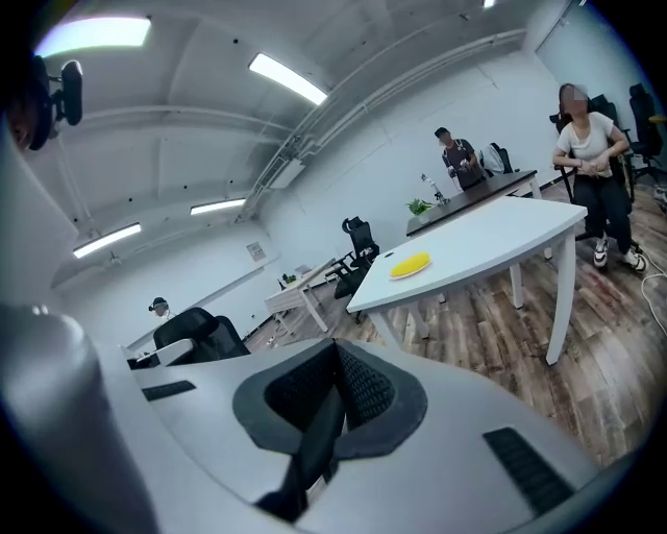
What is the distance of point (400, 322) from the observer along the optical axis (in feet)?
4.69

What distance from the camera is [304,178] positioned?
11.940ft

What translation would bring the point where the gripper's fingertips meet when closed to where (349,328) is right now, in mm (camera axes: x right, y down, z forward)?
(188, 775, 1737)

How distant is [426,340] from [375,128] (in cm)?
346.4

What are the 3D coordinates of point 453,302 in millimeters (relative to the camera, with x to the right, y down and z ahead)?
(1081, 386, 1211)

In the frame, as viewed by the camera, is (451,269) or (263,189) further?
(263,189)

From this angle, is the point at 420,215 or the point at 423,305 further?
the point at 423,305

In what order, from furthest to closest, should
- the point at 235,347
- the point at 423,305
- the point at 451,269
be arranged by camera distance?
the point at 423,305
the point at 235,347
the point at 451,269

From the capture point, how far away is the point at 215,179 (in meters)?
2.69

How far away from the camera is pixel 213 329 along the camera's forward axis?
0.67 meters

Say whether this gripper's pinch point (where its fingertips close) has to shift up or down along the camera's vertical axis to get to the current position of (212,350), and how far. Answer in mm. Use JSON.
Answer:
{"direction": "down", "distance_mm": 398}

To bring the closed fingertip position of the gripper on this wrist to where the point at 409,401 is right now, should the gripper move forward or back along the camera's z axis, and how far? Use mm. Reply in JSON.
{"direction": "back", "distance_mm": 49}

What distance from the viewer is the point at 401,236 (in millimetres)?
3077

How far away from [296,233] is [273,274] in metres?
1.53

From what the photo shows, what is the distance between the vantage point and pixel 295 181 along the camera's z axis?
3801 mm

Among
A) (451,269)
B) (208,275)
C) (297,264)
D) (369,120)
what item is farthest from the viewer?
(297,264)

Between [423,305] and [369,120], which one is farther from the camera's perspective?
[369,120]

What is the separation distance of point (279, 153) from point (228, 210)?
220.3 centimetres

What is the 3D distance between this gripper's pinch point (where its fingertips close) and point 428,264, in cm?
55.3

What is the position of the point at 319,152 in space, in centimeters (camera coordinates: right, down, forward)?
(-35.5, -247.2, 319.9)

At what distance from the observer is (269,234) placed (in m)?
5.00

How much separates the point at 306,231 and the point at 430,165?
323.3 cm

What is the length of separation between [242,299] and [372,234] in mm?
3720

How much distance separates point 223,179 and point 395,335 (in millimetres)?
4126

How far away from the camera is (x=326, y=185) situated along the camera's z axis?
3430 millimetres

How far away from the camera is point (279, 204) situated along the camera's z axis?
14.237ft

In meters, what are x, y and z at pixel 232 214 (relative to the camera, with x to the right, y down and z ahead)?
(-2.932, -1.331, 3.983)
